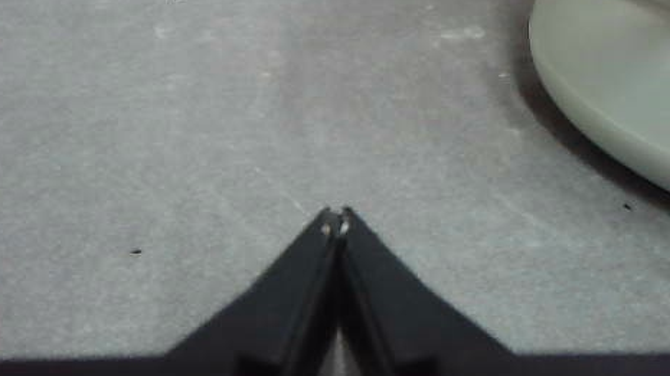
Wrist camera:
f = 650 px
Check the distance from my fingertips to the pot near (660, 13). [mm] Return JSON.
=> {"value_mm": 185}
